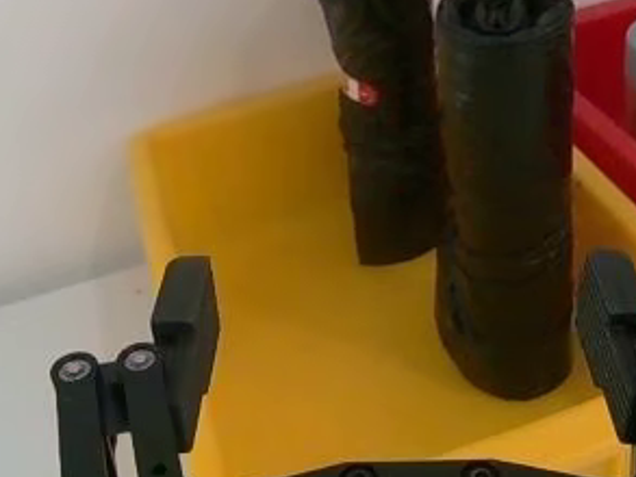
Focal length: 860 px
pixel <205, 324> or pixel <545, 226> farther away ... pixel <545, 226>
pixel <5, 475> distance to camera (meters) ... 0.36
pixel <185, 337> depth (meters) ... 0.16
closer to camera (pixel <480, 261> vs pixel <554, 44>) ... pixel <554, 44>
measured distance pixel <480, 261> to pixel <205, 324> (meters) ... 0.15
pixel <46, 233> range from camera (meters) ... 0.43
